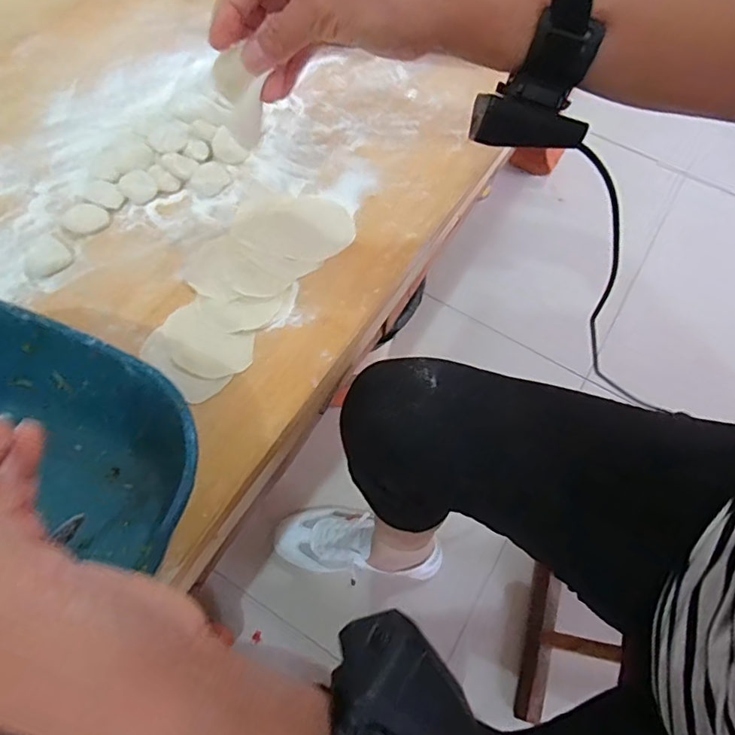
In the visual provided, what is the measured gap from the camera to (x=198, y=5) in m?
0.570

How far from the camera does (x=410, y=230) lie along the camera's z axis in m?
0.443

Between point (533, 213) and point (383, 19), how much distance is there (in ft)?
2.665

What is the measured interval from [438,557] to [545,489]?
0.344m

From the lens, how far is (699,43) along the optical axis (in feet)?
0.969

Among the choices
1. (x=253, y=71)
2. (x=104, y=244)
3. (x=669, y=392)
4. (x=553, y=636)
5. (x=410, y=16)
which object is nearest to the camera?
(x=410, y=16)

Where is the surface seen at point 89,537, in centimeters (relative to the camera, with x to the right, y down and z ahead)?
(-16.8, 10.3, 32.6)

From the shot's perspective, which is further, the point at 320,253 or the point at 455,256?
the point at 455,256

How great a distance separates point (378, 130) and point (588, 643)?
65.5cm

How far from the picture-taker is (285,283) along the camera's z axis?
0.410 meters

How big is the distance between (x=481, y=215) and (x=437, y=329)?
25.7 cm

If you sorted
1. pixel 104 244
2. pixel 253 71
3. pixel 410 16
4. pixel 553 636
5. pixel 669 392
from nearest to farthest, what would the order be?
pixel 410 16, pixel 253 71, pixel 104 244, pixel 553 636, pixel 669 392

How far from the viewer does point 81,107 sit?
490mm

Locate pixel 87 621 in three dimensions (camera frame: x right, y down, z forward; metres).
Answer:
(-0.078, 0.070, 0.150)

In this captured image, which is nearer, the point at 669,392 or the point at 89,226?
the point at 89,226

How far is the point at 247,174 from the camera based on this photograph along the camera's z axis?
464 mm

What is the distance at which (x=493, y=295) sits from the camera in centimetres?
102.0

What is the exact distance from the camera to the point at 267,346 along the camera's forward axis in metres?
0.393

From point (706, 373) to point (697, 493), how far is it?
60.6cm

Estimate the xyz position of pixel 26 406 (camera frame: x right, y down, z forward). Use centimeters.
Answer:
(-22.0, 2.5, 34.8)

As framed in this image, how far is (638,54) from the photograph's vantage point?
0.307 m

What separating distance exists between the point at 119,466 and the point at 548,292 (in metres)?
0.865

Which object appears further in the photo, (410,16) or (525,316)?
(525,316)
